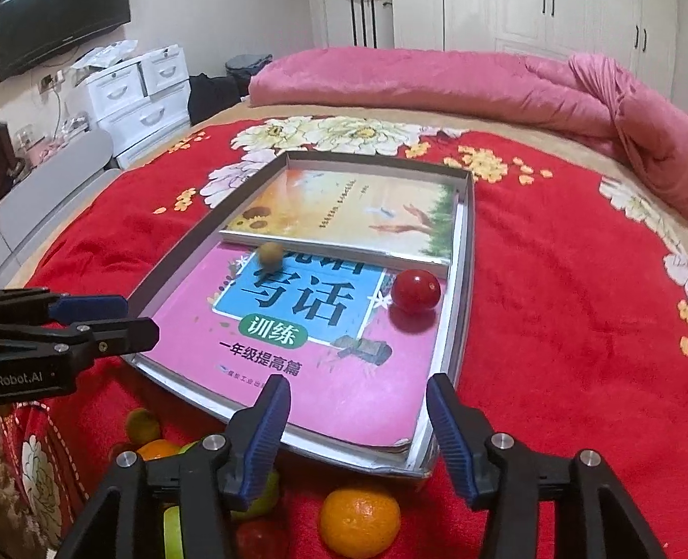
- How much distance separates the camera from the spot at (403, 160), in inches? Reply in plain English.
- The estimated depth of the spot at (403, 160) from the camera is 13.0 inches.
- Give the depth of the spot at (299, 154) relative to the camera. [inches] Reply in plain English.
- In camera coordinates, the spot at (299, 154) has a depth of 14.4 inches.
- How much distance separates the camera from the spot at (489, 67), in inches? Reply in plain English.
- The depth of the spot at (489, 67) is 22.2 inches.
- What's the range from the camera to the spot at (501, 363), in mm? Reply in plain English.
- The estimated depth of the spot at (501, 363) from the camera is 169 millimetres.
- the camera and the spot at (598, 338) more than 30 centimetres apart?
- no
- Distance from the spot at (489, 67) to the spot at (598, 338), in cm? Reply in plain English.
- The spot at (598, 338) and the spot at (489, 67) sit about 70.2 centimetres from each other.
